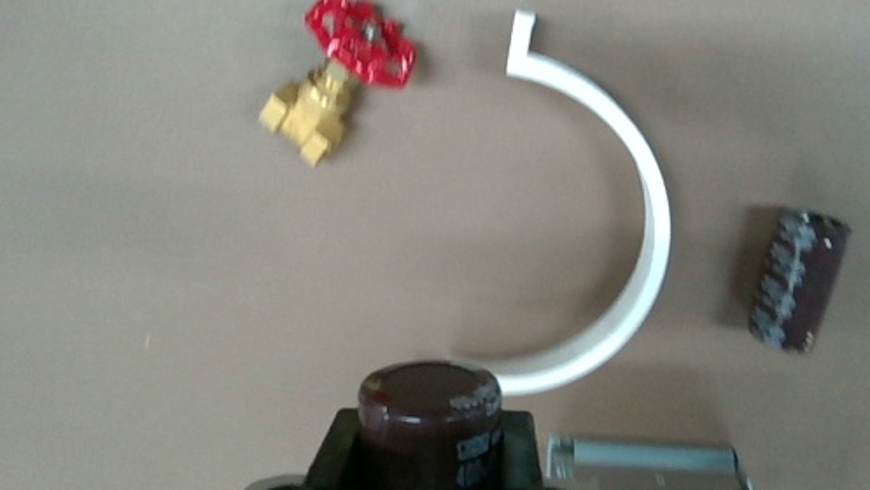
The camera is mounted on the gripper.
1. If each half of the frame held a separate inventory, which half's inventory, right or left, would be missing the dark brown capacitor near (809, 242)?
left
2. Suppose I rotate this shot 90° clockwise to make it portrait. Will the red handwheel near (370, 42) sit lower or higher in the frame than the dark brown capacitor near (809, 242)?
higher
